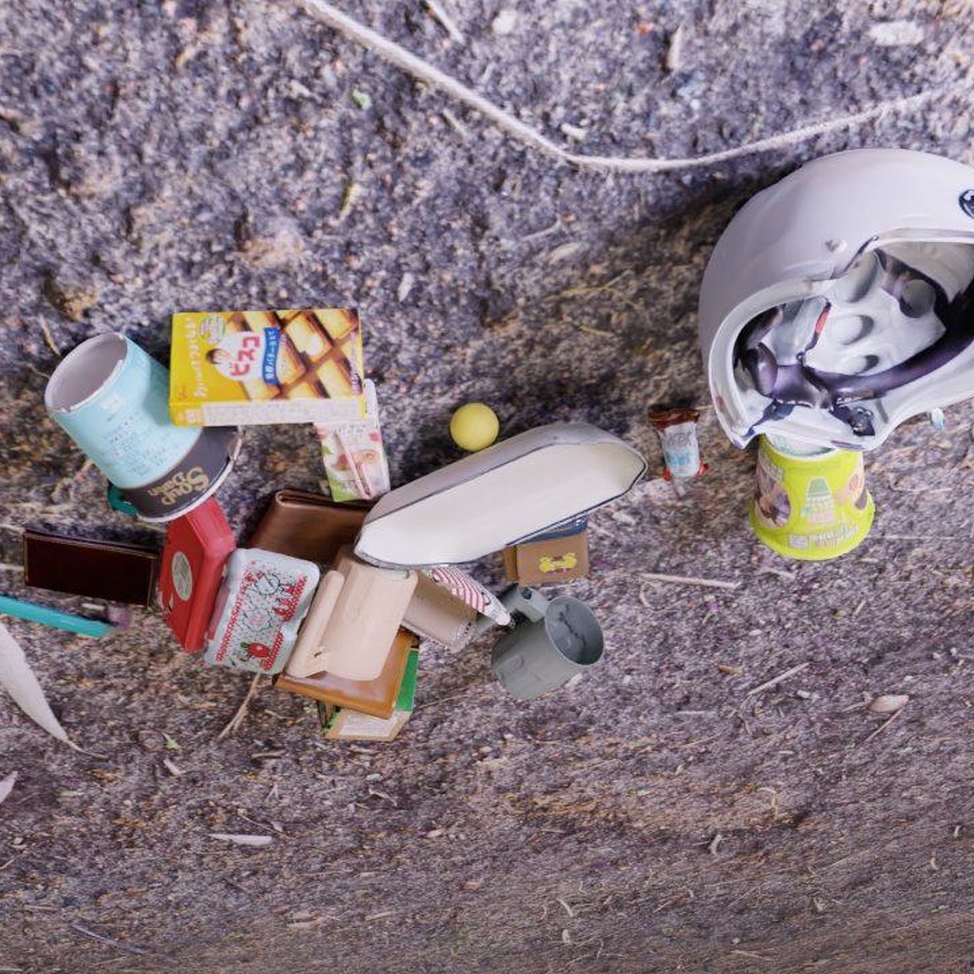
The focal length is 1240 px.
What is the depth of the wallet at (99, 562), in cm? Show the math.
Edges: (25, 555), (155, 579)
Actual size ≈ 12.5 cm
Apparent size = sqrt((155 - 25)^2 + (579 - 555)^2) = 132 px
Distance from the camera = focal length * actual size / apparent size = 1240 * 12.5 / 132 = 117.4 cm
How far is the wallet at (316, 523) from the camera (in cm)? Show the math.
Edges: (246, 546), (371, 503)
Actual size ≈ 12.4 cm
Apparent size = sqrt((371 - 246)^2 + (546 - 503)^2) = 132 px
Distance from the camera = focal length * actual size / apparent size = 1240 * 12.4 / 132 = 116.5 cm
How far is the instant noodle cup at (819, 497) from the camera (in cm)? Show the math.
Edges: (750, 506), (875, 506)
Actual size ≈ 11.1 cm
Apparent size = 875 - 750 = 125 px
Distance from the camera = focal length * actual size / apparent size = 1240 * 11.1 / 125 = 110.1 cm
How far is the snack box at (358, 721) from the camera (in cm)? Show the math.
Edges: (321, 732), (419, 663)
Actual size ≈ 13.0 cm
Apparent size = sqrt((419 - 321)^2 + (732 - 663)^2) = 120 px
Distance from the camera = focal length * actual size / apparent size = 1240 * 13.0 / 120 = 134.3 cm
